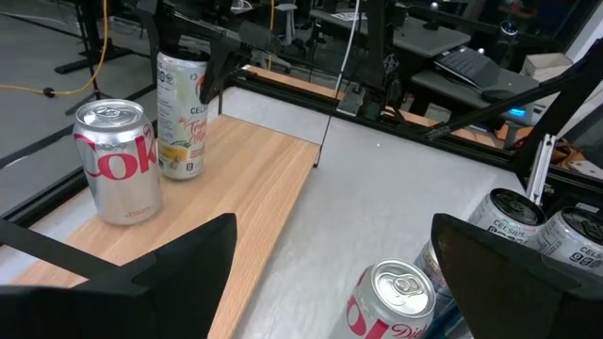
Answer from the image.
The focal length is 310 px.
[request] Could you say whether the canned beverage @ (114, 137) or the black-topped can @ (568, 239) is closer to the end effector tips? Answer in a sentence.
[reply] Of the black-topped can @ (568, 239) and the canned beverage @ (114, 137), the fingertips are closer to the canned beverage.
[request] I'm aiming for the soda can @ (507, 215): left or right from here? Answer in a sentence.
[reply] Relative to my fingers, the soda can @ (507, 215) is on my right.
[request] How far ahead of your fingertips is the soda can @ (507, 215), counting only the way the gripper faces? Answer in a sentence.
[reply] Ignoring sideways offset, the soda can @ (507, 215) is ahead of the fingertips along the gripper's axis by 6.8 inches.
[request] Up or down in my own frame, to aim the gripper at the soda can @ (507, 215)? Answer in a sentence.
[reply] In the tool frame, the vertical direction toward the soda can @ (507, 215) is down.
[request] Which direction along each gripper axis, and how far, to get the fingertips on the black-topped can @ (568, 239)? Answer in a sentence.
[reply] Using the gripper's own axes, the move from the fingertips to the black-topped can @ (568, 239) is 10.1 inches right, 4.4 inches down and 6.6 inches forward.
